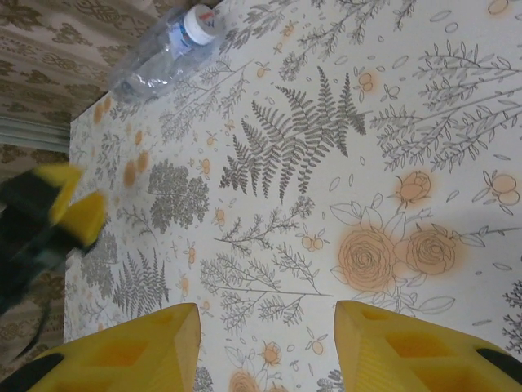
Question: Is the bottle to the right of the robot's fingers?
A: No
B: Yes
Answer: A

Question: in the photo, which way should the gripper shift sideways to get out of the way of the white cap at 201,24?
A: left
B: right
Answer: B

